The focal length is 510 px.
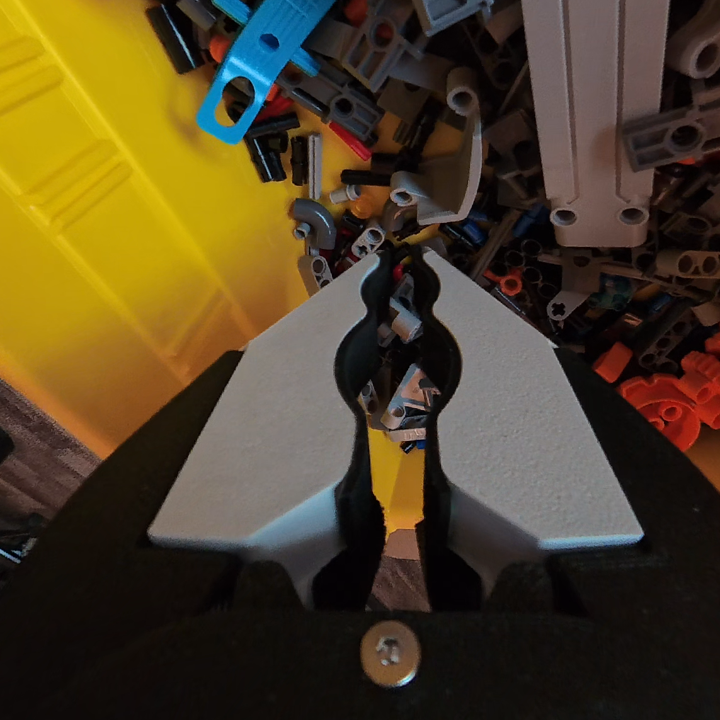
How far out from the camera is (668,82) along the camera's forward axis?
94 millimetres

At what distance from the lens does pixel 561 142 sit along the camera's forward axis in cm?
10.3

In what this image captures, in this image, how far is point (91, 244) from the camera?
0.118m

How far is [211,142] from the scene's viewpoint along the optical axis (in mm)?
146

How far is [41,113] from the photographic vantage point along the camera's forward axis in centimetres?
10.8

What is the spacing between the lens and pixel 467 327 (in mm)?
100

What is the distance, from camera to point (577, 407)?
0.082 m

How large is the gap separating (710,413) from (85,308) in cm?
18.9

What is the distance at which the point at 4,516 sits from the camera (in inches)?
117.91

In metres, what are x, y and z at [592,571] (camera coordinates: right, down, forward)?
(0.028, 0.025, 0.062)

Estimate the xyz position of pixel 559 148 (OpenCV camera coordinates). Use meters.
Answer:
(0.045, -0.048, 0.105)

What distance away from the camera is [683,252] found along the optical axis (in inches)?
4.92

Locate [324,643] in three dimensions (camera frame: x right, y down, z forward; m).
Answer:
(-0.003, 0.028, 0.055)
